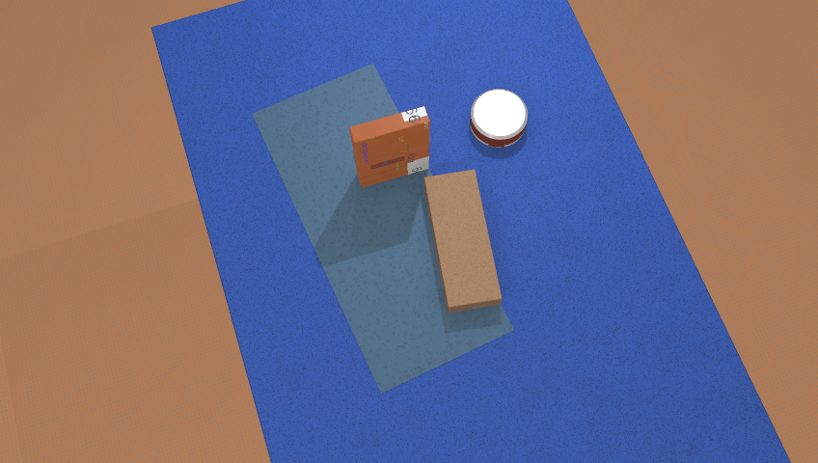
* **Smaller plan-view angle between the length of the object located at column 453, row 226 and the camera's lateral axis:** 81°
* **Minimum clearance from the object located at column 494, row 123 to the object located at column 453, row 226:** 6 cm
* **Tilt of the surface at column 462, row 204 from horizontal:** 0°
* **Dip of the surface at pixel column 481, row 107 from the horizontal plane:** 0°
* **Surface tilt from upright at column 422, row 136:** 0°
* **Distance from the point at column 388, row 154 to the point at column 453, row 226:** 14 cm
